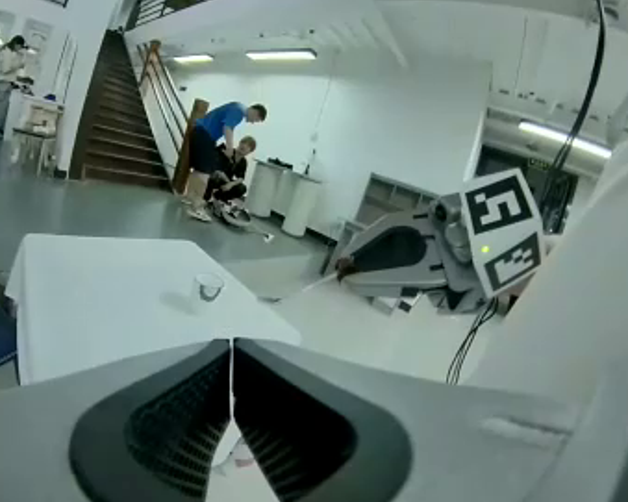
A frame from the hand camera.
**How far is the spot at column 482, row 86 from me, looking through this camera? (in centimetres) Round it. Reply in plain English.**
The spot at column 482, row 86 lies at roughly 264cm from the camera.

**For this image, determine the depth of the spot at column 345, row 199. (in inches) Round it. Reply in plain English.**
Along the camera's viewing axis, the spot at column 345, row 199 is 134in out.

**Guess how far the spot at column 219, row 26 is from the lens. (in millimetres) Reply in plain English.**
The camera is separated from the spot at column 219, row 26 by 2899mm.

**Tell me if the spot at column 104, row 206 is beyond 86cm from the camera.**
Yes.

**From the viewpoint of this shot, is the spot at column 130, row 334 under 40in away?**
Yes.

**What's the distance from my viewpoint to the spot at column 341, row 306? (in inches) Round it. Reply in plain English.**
From where the picture was taken, the spot at column 341, row 306 is about 107in away.

